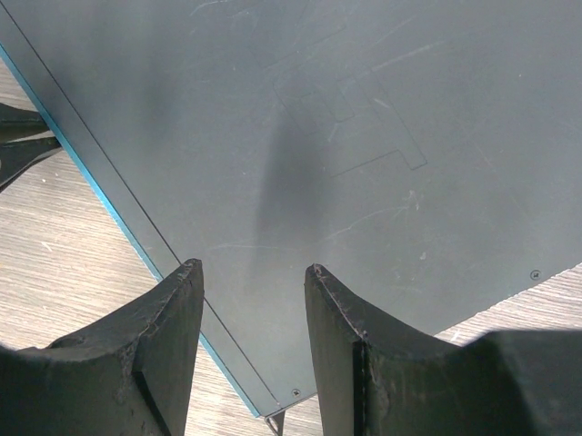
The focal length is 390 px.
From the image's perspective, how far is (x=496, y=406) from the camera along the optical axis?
0.04 metres

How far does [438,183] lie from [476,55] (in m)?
0.07

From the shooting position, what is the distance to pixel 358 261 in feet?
0.75

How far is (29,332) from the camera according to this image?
11.82 inches

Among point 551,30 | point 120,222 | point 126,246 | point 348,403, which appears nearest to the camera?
point 348,403

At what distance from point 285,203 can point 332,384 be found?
0.14 metres

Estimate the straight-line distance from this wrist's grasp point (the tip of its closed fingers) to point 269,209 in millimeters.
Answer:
80

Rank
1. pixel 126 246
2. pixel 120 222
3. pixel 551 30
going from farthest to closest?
pixel 126 246
pixel 120 222
pixel 551 30

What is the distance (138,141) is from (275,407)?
0.19m

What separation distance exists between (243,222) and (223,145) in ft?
0.15

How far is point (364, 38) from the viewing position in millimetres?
204

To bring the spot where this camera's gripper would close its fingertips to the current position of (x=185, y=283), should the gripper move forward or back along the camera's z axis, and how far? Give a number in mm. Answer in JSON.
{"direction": "back", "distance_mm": 35}

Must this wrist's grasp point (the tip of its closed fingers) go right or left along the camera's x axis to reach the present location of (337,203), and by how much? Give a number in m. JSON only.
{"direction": "right", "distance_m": 0.040}

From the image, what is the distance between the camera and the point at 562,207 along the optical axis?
0.21 m

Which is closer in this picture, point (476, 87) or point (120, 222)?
point (476, 87)

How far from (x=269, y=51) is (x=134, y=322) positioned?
16.8 cm

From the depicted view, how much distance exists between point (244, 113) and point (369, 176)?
77 mm

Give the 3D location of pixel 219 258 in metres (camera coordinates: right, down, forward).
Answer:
(-0.043, 0.024, 0.233)

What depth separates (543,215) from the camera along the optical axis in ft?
0.71

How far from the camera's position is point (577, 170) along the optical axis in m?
0.21

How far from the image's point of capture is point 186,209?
228mm

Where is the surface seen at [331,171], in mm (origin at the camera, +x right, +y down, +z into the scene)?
(22, -26, 218)

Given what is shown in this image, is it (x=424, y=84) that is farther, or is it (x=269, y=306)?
(x=269, y=306)

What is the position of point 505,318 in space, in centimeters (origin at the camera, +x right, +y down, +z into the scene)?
(14.3, 6.8, 27.4)

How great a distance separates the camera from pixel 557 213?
0.21 meters

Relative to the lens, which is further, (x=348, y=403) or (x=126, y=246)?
(x=126, y=246)

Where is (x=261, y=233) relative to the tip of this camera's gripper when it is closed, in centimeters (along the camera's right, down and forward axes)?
(-0.3, -1.1, 8.0)
